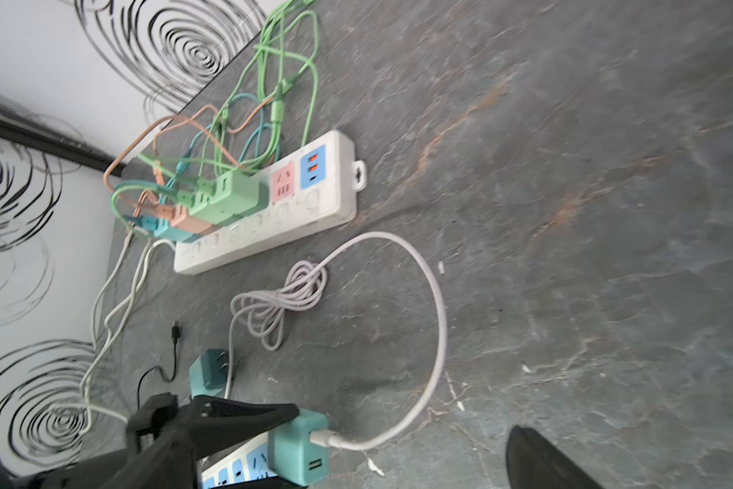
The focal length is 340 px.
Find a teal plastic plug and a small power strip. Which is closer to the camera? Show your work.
Teal plastic plug: pixel (297, 459), depth ≈ 22.7 cm
Small power strip: pixel (314, 182), depth ≈ 31.3 cm
Comparison: 22.7 < 31.3
Answer: teal plastic plug
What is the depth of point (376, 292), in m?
0.282
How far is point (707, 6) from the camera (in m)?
0.181
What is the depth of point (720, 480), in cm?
14.8
